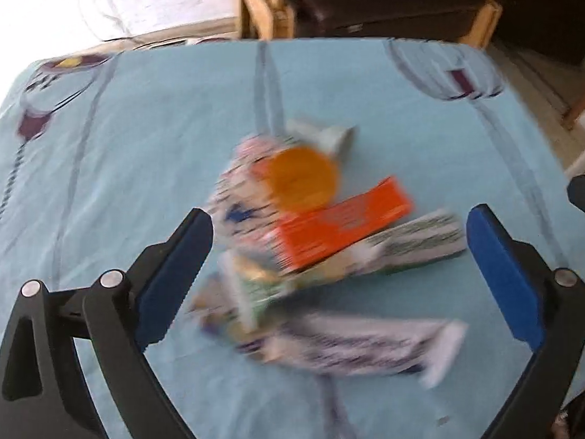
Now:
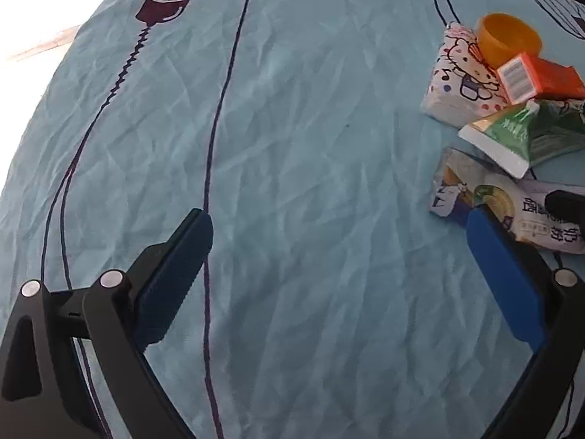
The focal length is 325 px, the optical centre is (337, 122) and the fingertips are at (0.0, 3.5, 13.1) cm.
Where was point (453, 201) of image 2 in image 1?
[200, 321]
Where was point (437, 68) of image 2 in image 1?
[211, 198]
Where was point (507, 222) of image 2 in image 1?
[255, 347]
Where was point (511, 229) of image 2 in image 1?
[261, 350]
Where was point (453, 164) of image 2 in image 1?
[206, 292]
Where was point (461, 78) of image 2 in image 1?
[229, 209]
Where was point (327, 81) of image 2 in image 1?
[133, 204]
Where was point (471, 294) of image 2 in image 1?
[226, 396]
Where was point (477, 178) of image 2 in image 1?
[226, 305]
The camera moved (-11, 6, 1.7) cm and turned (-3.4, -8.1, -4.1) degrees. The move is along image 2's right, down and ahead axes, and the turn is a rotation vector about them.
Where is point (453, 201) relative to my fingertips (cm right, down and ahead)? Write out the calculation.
Match in image 1: (200, 321)
Lens distortion: too large to triangulate
Depth by eye: about 13.5 cm
Right of the camera: about 5.2 cm
Down from the camera: about 3.5 cm
From the fingertips = (right, down, depth) - fingertips = (5.2, 3.5, 13.5) - (0.0, 3.5, 13.1) = (5.2, 0.0, 0.4) cm
Between the fingers? no
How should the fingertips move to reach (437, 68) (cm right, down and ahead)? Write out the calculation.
Match in image 1: (211, 198)
Lens distortion: too large to triangulate
Depth by eye: about 17.6 cm
Right of the camera: about 5.7 cm
Down from the camera: about -3.1 cm
From the fingertips = (right, down, depth) - fingertips = (5.7, -3.1, 17.6) - (0.0, 3.5, 13.1) = (5.7, -6.6, 4.5) cm
Between the fingers? no
